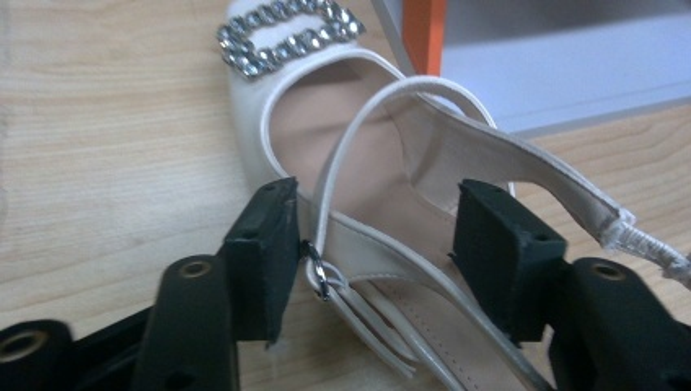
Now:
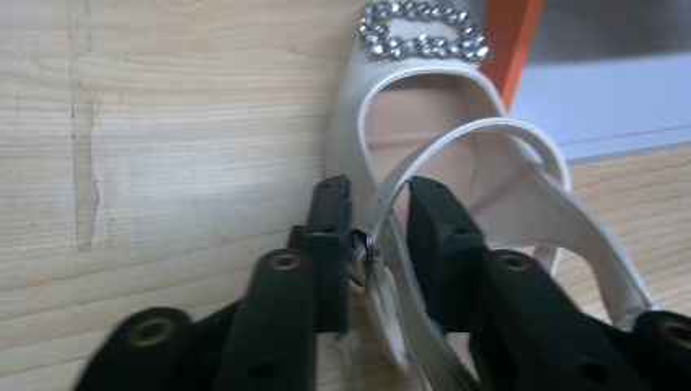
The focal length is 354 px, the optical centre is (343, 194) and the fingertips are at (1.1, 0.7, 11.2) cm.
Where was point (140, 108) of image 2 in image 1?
[55, 117]
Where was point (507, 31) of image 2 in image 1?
[419, 9]
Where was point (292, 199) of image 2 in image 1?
[210, 196]
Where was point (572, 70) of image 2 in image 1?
[508, 47]
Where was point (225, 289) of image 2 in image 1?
[138, 291]
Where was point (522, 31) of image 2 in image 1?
[433, 6]
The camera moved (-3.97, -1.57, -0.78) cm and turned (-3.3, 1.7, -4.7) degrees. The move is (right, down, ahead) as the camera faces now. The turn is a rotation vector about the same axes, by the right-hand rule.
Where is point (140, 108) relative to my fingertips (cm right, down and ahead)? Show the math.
In image 1: (55, 117)
Lens distortion: small
With the camera's turn undone = (55, 117) rotated by (3.3, -1.7, 4.7) degrees = (41, 68)
Shift in x = 41 - 140 = -99 px
Pixels from centre = 41 - 343 = -302 px
Depth = (focal length * move right - pixels from centre * move ahead) / shift = (354 * (-3.97) - (-302) * (-0.78)) / (-99) = (-1405.38 - 235.56) / (-99) = -1640.94 / (-99) = 16.6 cm
Right of the camera = (x - centre x) * depth / focal length = (140 - 343) * 16.6 / 354 = -9.5 cm
Down from the camera = (y - centre y) * depth / focal length = (108 - 194) * 16.6 / 354 = -4.0 cm
From the fingertips = (right, down, depth) - fingertips = (-9.5, -4.0, 16.6) - (1.1, 0.7, 11.2) = (-10.6, -4.7, 5.4) cm
Between the fingers? no
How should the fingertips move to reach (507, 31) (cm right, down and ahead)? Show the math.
In image 1: (419, 9)
Lens distortion: small
With the camera's turn undone = (419, 9) rotated by (3.3, -1.7, 4.7) degrees = (426, -10)
Shift in x = 426 - 507 = -81 px
Pixels from centre = 426 - 343 = 83 px
Depth = (focal length * move right - pixels from centre * move ahead) / shift = (354 * (-3.97) - 83 * (-0.78)) / (-81) = (-1405.38 - (-64.74)) / (-81) = -1340.64 / (-81) = 16.6 cm
Right of the camera = (x - centre x) * depth / focal length = (507 - 343) * 16.6 / 354 = 7.7 cm
Down from the camera = (y - centre y) * depth / focal length = (31 - 194) * 16.6 / 354 = -7.6 cm
From the fingertips = (right, down, depth) - fingertips = (7.7, -7.6, 16.6) - (1.1, 0.7, 11.2) = (6.6, -8.3, 5.4) cm
Between the fingers? no
